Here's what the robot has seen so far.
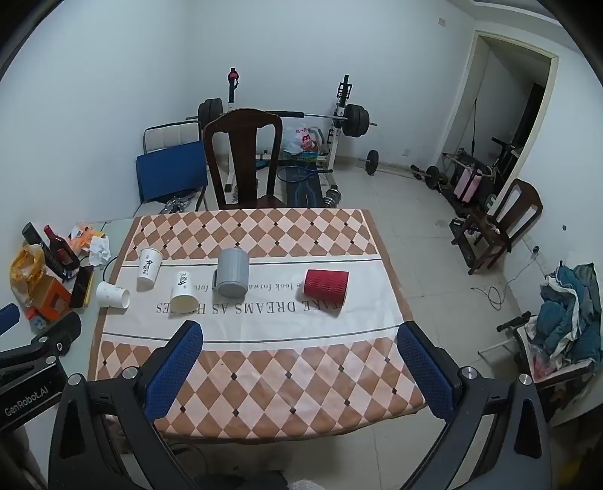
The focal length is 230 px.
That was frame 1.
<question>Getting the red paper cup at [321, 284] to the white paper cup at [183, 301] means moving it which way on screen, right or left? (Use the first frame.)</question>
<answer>left</answer>
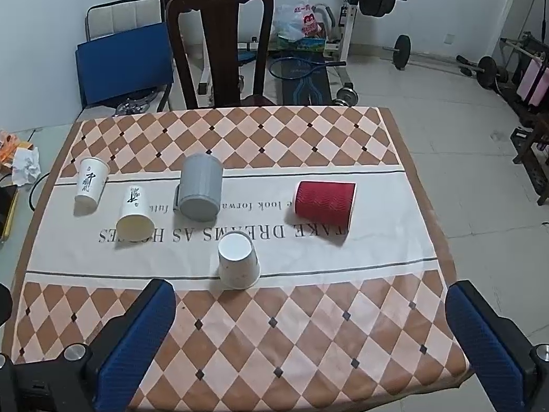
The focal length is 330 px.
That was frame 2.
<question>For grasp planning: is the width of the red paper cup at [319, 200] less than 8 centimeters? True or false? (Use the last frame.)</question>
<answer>false</answer>
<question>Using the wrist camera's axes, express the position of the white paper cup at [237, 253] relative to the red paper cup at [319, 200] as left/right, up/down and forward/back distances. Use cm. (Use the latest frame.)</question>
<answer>12.6 centimeters left, 7.7 centimeters down and 11.0 centimeters back</answer>
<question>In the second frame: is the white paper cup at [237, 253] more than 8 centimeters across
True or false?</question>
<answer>false</answer>
